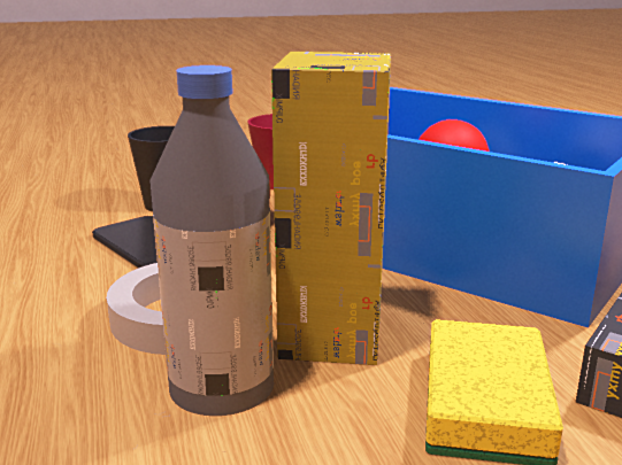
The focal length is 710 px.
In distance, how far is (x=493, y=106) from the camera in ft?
2.39

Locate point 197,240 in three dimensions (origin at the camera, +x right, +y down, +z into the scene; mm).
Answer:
(-63, 4, 393)

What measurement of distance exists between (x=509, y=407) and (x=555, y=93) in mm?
1135

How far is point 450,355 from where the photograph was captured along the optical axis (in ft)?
1.47

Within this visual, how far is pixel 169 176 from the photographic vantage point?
390mm

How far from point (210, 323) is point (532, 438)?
0.624 feet

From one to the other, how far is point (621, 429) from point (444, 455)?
113 millimetres

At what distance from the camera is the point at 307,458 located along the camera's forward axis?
0.40 m

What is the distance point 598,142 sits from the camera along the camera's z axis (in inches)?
26.71

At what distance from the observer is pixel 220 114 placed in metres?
0.39

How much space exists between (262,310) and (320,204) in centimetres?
7.6

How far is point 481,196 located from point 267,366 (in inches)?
8.87

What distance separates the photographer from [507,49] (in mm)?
1999

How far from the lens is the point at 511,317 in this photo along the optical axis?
0.55m

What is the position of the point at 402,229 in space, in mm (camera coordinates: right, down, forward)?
(79, -3, 610)

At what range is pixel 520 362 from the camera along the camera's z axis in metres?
0.44

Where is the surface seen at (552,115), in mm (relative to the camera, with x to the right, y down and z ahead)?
(237, -115, 697)
